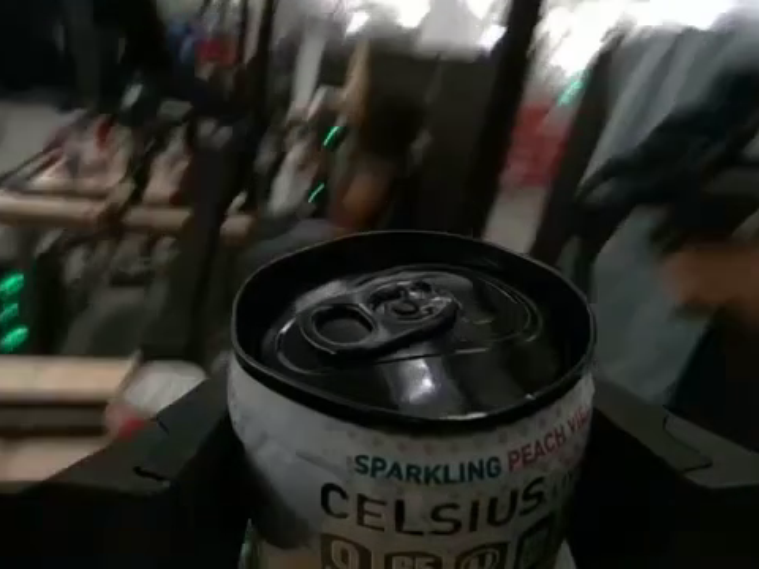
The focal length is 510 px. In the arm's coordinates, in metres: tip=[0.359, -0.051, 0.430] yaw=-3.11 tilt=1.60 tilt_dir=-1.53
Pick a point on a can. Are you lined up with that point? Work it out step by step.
Can: pixel (411, 378)
Spot straight below the gripper: (396, 378)
Gap right in the image ≈ -0.003 m
Gap up in the image ≈ -0.032 m
Image right, in the arm's axes = (cos(yaw), sin(yaw)) = (cos(-3.11), sin(-3.11)) = (-1.000, -0.032)
Image up, in the arm's axes = (-sin(yaw), cos(yaw)) = (0.032, -1.000)
Move = gap right * image right + gap up * image up = -0.003 * (-1.000, -0.032) + (-0.032) * (0.032, -1.000) = (0.002, 0.032) m
Goal = tip + move = (0.359, -0.051) + (0.002, 0.032) = (0.361, -0.019) m
Length of the move = sqrt(0.002^2 + 0.032^2) = 0.032 m
Lined up (within 0.02 m)? 0.032 >= 0.02, so no
